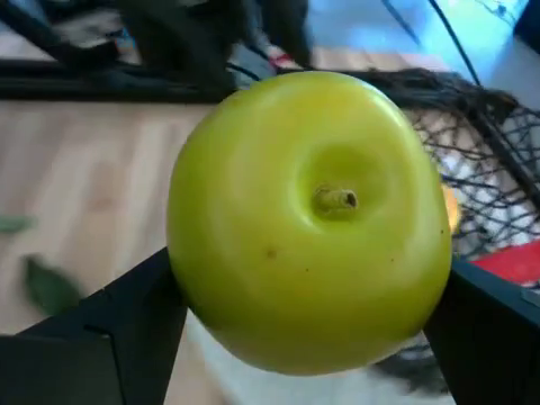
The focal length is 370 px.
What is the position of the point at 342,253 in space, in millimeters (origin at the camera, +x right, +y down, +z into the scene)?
(14, 10, 71)

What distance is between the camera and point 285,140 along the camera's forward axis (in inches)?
2.99

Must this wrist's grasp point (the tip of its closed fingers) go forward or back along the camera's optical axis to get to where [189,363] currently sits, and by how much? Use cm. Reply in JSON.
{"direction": "forward", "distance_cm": 15.8}

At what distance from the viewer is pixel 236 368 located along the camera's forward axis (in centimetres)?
26.5

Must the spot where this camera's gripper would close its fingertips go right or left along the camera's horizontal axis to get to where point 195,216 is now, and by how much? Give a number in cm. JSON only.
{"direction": "left", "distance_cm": 2.8}

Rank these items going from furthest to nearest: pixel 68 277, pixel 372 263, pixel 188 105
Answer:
pixel 188 105 → pixel 68 277 → pixel 372 263

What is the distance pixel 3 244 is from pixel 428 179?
0.365m

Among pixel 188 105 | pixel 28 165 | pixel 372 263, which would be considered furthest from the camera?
pixel 188 105

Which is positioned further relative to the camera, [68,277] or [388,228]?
[68,277]

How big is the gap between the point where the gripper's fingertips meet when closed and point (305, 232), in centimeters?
4.0

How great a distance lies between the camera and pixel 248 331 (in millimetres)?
76

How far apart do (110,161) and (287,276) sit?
386 millimetres

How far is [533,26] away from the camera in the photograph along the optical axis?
2.797m

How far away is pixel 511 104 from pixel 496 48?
114.46 inches

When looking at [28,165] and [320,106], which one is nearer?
[320,106]

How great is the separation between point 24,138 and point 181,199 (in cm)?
43.4

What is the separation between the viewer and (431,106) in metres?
0.524

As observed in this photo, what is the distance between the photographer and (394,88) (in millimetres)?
536

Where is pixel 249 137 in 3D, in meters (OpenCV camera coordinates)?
(-0.004, -0.013, 0.076)

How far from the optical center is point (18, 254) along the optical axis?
318 millimetres

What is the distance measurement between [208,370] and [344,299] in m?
0.227

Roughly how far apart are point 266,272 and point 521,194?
1.469 ft

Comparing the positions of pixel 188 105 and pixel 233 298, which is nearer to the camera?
pixel 233 298

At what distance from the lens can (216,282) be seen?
0.075 metres

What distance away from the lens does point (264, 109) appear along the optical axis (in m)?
0.078

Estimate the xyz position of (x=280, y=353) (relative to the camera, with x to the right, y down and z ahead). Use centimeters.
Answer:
(0.2, 3.2, 7.7)

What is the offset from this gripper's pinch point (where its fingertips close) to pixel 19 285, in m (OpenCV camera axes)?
(-0.216, 0.049, 0.190)
